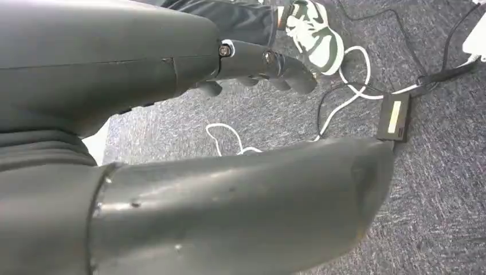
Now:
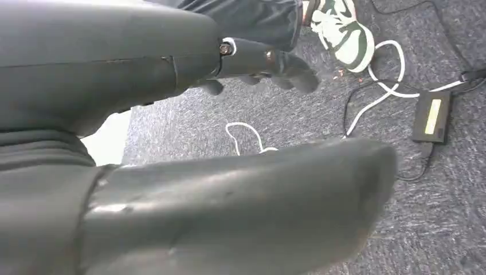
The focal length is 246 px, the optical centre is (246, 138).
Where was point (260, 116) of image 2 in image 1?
[240, 117]
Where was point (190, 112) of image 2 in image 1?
[171, 112]
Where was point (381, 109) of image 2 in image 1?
[351, 109]
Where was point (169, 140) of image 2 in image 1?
[151, 141]
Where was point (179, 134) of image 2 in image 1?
[161, 135]
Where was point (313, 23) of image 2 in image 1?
[287, 27]
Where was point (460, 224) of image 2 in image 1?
[417, 213]
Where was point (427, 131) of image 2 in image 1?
[389, 130]
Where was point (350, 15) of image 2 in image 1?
[322, 21]
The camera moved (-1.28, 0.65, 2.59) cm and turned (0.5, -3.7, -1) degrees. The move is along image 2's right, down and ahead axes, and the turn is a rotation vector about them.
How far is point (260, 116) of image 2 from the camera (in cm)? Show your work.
Match in image 1: (240, 117)
Lens distortion: small
Without the rotation = (240, 117) rotated by (-0.5, 3.7, 1) degrees = (256, 119)
Disparity in x = 256 − 260 = -4 px, too small to triangulate
Depth by eye ≈ 80.0 cm
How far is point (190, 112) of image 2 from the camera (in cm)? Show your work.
Match in image 1: (171, 112)
Lens distortion: small
Without the rotation = (171, 112) rotated by (-0.5, 3.7, 1) degrees = (189, 113)
Disparity in x = 189 − 190 = -1 px, too small to triangulate
Depth by eye ≈ 108.8 cm
